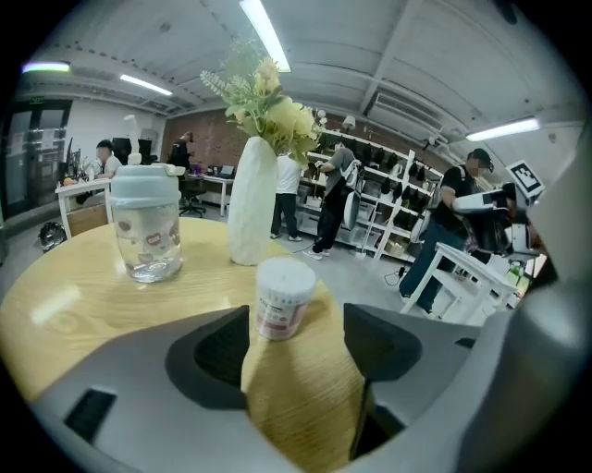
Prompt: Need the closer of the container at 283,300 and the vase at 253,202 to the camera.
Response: The container

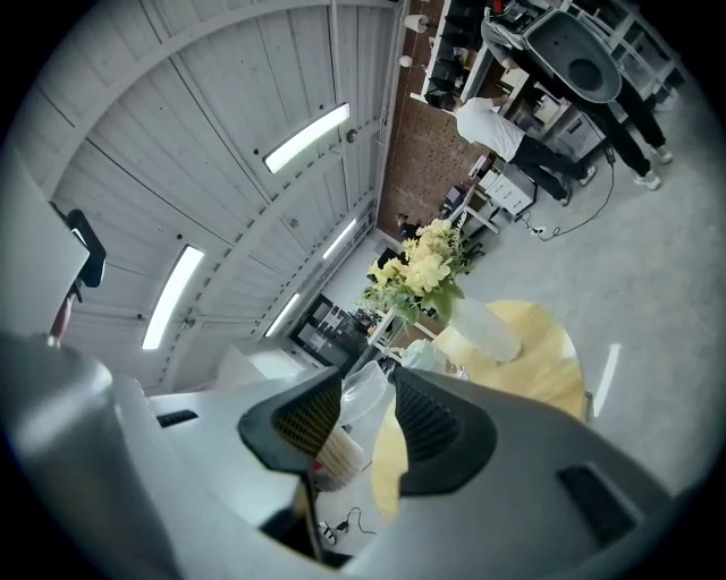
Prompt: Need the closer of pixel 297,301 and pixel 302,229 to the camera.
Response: Pixel 302,229

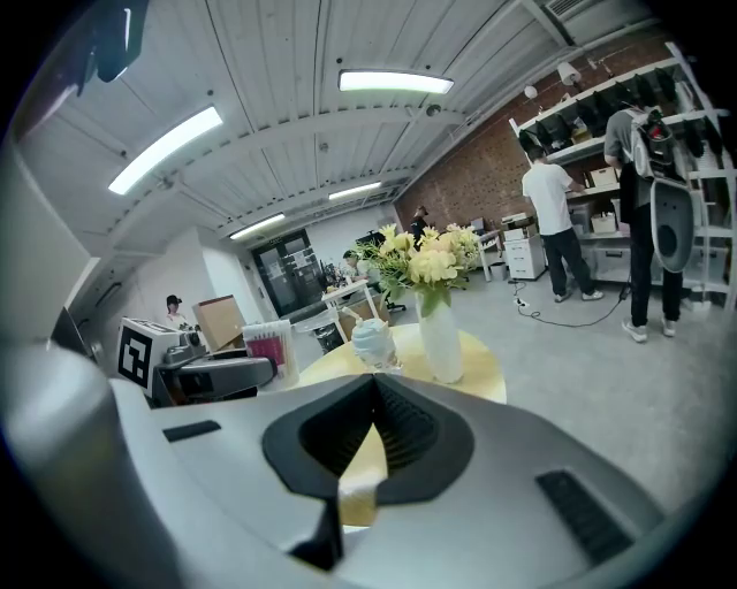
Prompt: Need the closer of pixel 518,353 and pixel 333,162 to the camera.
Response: Pixel 518,353

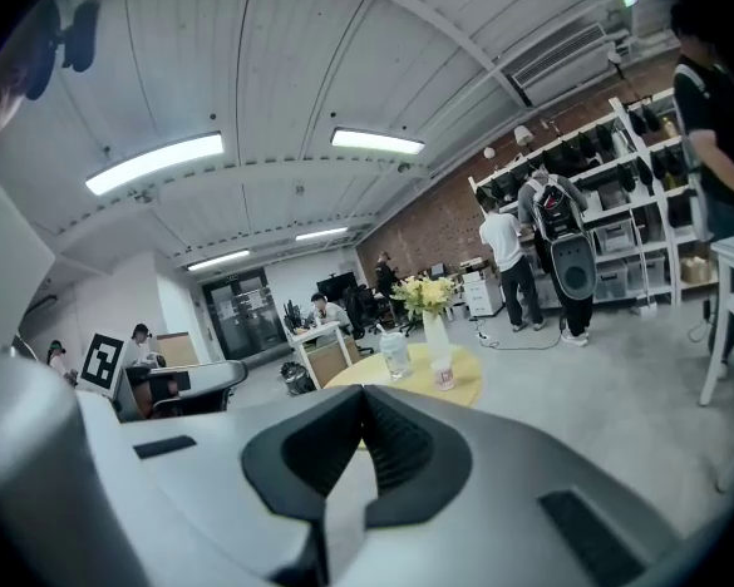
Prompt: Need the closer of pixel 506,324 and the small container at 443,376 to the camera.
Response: The small container at 443,376

